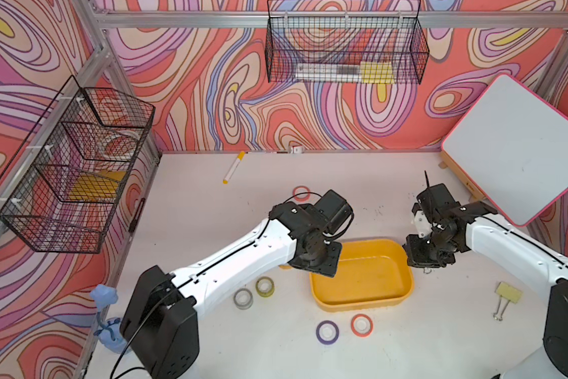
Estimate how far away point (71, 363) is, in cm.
83.7
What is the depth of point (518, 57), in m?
1.013
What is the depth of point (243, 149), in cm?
124.0
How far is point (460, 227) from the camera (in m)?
0.637
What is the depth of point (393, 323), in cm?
87.4
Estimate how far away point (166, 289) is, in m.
0.469
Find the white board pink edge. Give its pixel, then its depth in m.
(525, 159), 0.978 m
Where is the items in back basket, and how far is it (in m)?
(307, 71), 0.833 m
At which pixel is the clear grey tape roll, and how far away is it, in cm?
(242, 297), 90.7 cm
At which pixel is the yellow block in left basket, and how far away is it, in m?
(93, 184), 0.724 m
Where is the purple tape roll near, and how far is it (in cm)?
(327, 332), 85.7 cm
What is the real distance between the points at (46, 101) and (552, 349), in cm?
97.2
